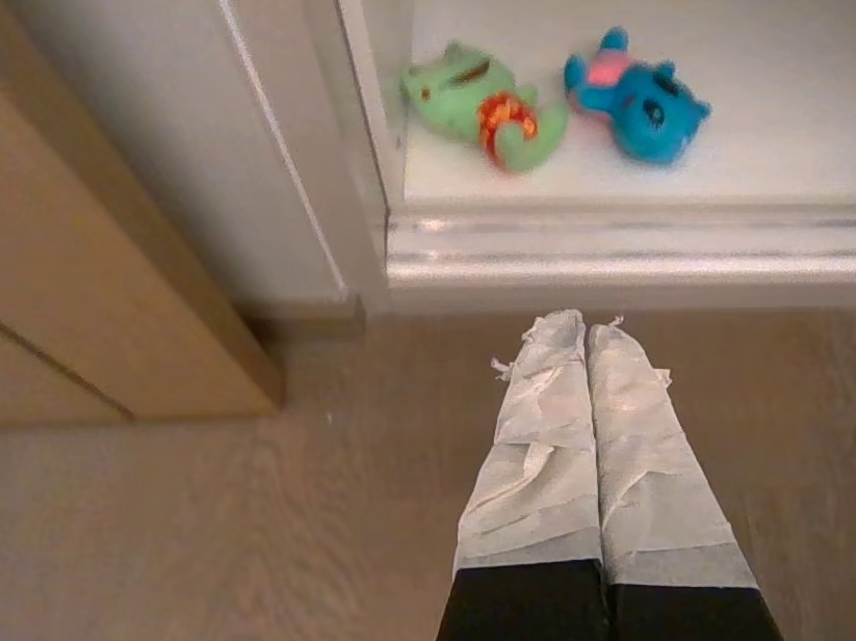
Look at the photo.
- how long is the green toy at (469, 99)
Tell me briefly.
- close to 182 mm
- How wide must the gripper open to fit around the green toy at (469, 99)? Tell me briefly.
- 99 mm or so.
- Looking at this photo, what's the depth of the green toy at (469, 99)? Tell me briefly.
- Close to 757 mm.
- Distance from the green toy at (469, 99) to the blue plush toy at (622, 88)? Tell me briefly.
- Close to 173 mm.
